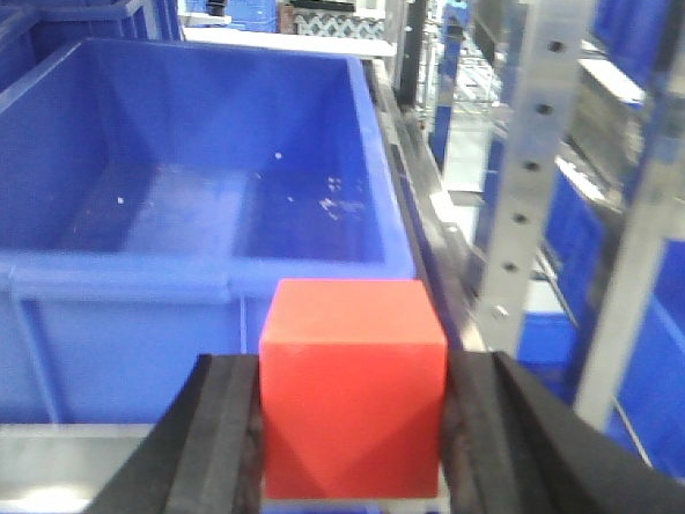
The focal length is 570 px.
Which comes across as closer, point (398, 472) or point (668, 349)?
point (398, 472)

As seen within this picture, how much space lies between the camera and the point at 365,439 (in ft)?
0.345

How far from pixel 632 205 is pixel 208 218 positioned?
18.02 inches

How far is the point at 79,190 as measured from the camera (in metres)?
0.683

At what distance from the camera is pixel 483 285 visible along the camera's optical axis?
1.838ft

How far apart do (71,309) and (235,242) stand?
0.964ft

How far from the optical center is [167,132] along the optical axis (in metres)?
0.756

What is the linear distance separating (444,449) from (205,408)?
0.042 meters

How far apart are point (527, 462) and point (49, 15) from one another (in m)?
0.782

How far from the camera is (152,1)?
847mm

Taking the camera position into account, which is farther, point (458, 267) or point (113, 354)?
point (458, 267)

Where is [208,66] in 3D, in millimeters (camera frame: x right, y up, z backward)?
(-166, 237, -709)

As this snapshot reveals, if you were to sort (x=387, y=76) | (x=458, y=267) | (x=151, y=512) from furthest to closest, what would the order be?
(x=387, y=76)
(x=458, y=267)
(x=151, y=512)

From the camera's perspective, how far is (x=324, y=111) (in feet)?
2.453

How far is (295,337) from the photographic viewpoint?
99 mm

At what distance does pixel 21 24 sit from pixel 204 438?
0.711m

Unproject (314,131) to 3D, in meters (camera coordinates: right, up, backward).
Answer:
(-0.038, 0.169, -0.763)

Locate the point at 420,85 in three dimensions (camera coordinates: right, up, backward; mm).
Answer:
(154, 340, -1123)

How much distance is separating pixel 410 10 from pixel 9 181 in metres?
0.737

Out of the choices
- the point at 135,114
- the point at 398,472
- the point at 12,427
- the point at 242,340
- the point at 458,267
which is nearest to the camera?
the point at 398,472

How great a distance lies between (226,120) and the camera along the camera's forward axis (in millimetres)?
750

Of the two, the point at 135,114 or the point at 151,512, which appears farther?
the point at 135,114

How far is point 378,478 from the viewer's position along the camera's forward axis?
0.356ft
